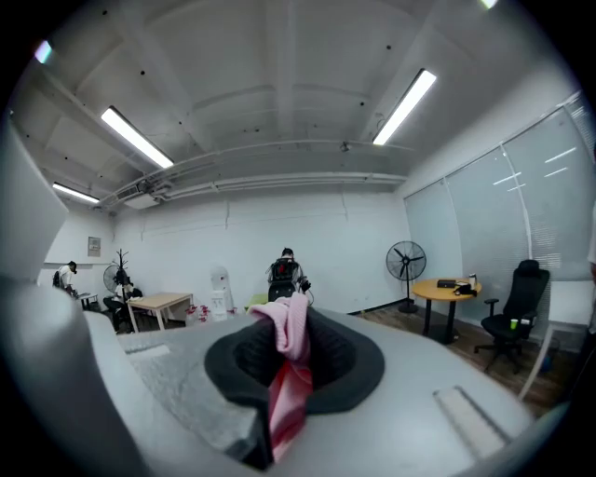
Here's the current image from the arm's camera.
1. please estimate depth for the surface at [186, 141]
2.06 meters
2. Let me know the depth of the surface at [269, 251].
2.76 meters
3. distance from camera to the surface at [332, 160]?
2.84 meters
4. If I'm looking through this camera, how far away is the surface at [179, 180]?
2.56 meters
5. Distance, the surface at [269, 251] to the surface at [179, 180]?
2.76 meters
